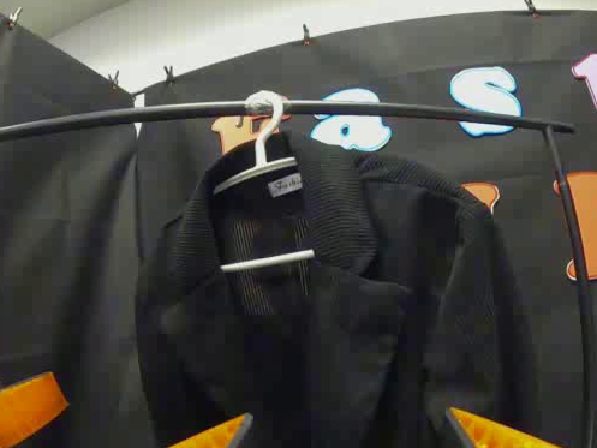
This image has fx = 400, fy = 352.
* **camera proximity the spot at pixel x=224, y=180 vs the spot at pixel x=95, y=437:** The spot at pixel x=224, y=180
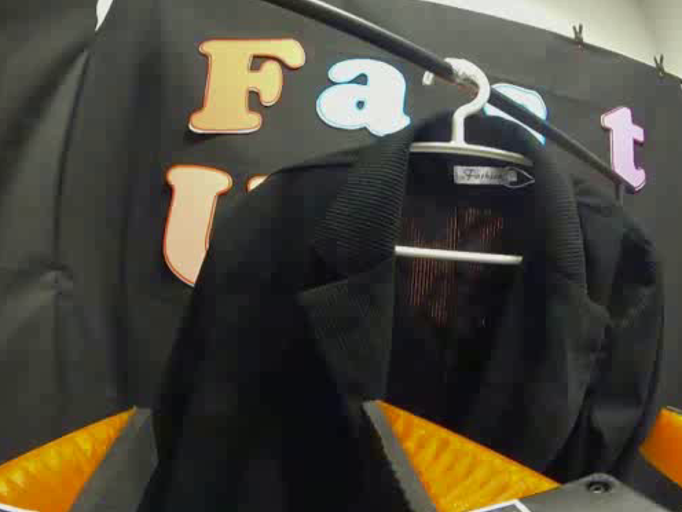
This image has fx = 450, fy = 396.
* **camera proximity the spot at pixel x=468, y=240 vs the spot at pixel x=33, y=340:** The spot at pixel x=468, y=240
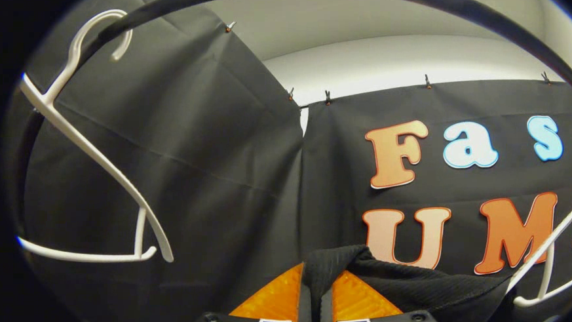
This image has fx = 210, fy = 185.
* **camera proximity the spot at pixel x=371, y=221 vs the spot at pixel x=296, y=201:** The spot at pixel x=371, y=221
